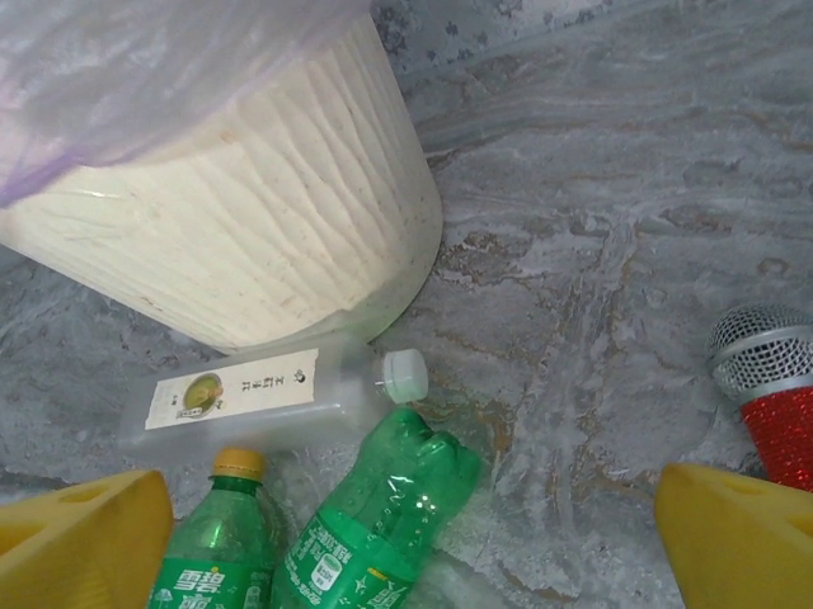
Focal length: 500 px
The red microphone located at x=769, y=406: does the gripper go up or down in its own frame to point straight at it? Down
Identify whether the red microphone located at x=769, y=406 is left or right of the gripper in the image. Right
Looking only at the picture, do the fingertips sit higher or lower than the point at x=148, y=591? Higher
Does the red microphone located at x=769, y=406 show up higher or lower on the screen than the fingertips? Higher
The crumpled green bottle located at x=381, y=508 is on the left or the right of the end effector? Left
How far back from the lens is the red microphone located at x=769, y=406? 8.2 inches
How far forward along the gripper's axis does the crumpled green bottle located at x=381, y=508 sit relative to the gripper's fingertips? 4.0 inches
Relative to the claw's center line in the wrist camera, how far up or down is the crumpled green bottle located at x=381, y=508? Down: 4.5 inches
